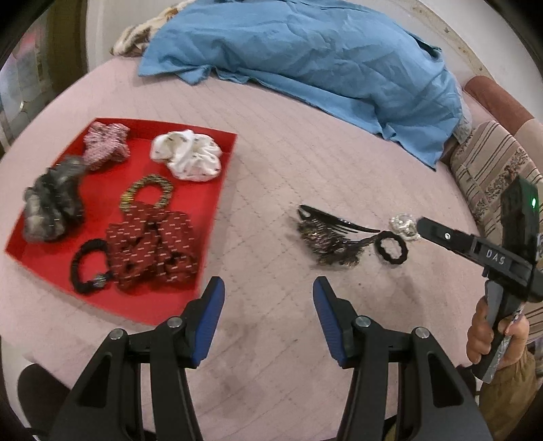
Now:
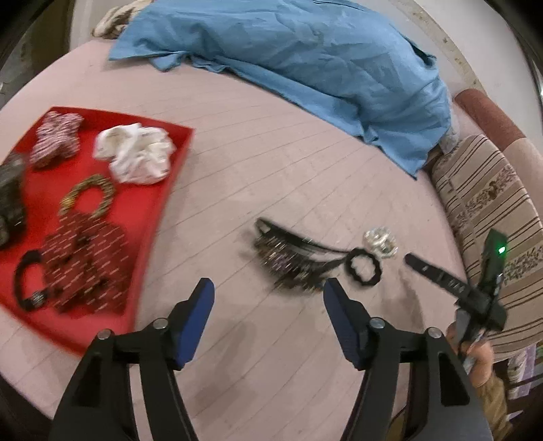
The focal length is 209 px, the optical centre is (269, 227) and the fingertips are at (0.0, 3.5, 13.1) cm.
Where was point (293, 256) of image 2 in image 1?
[331, 236]
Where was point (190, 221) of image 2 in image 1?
[241, 210]
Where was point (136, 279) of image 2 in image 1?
[202, 256]
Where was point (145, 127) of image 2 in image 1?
[194, 133]
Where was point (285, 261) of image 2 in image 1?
[325, 239]
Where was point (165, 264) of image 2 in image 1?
[222, 246]
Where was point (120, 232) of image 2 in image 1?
[187, 217]
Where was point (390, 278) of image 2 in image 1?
[416, 258]
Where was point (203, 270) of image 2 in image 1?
[255, 251]
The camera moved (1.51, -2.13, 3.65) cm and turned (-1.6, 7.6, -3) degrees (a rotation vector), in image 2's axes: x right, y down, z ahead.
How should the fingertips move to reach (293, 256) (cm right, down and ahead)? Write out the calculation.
Same point in image 1: (331, 236)
Lens distortion: small
Corrected for the turn = (331, 236) rotated by (1.6, -7.6, 3) degrees = (301, 232)
Shift in y = 232 − 256 = -24 px
Pixels from centre = 232 − 227 = 5 px
Depth = (focal length × move down − pixels from centre × move ahead) ÷ shift = (209 × (-2.13) − 5 × 3.65) ÷ (-24) = (-445.17 − 18.25) ÷ (-24) = -463.42 ÷ (-24) = 19.3 cm
Right of the camera = (x − centre x) × depth ÷ focal length = (293 − 269) × 19.3 ÷ 209 = 2.2 cm
Down from the camera = (y − centre y) × depth ÷ focal length = (256 − 227) × 19.3 ÷ 209 = 2.7 cm
From the fingertips = (right, down, depth) − fingertips = (2.2, 2.7, 19.3) − (0.0, 3.5, 13.1) = (2.2, -0.8, 6.2) cm
If I closed now, would that point be between the fingertips? no
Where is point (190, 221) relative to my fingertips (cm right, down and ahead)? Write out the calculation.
Same point in image 1: (241, 210)
Lens distortion: too large to triangulate
Depth by eye ≈ 18.9 cm
Right of the camera ≈ -7.6 cm
Down from the camera ≈ -0.6 cm
From the fingertips = (right, down, depth) − fingertips = (-7.6, -0.6, 18.9) − (0.0, 3.5, 13.1) = (-7.6, -4.1, 5.8) cm
If I closed now, would that point be between the fingertips? no
